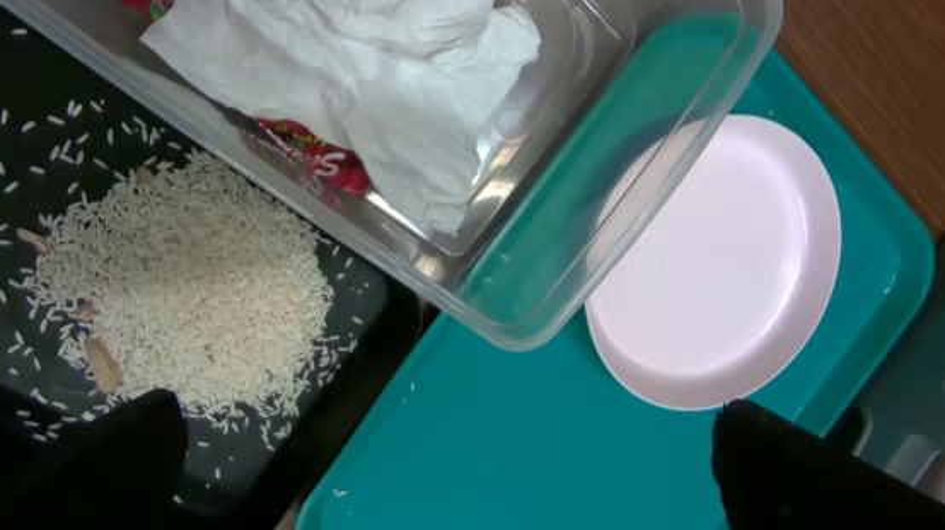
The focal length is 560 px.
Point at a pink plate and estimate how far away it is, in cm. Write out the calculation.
Location: (720, 265)
Opposite edges: (639, 396), (820, 161)
Apparent size = √((820 - 639)² + (396 - 161)²) = 297 px
True size ≈ 18.6 cm
Distance = focal length × true size / apparent size = 560 × 18.6 / 297 = 35.1 cm
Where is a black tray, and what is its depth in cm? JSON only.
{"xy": [7, 138], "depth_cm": 24.4}
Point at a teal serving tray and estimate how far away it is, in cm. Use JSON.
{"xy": [589, 445], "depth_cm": 36.4}
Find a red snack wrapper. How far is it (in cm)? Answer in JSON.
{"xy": [311, 150], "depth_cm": 25.2}
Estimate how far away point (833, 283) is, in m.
0.363
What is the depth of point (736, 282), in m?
0.366
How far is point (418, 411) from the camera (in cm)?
32.5
